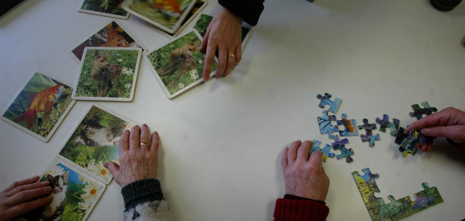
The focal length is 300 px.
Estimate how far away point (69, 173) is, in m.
0.609
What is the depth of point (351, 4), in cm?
78.3
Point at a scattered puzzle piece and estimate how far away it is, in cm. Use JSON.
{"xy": [422, 110], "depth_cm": 66.4}
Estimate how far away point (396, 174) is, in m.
0.618
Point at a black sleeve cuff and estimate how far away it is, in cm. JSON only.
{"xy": [141, 192], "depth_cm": 56.2}
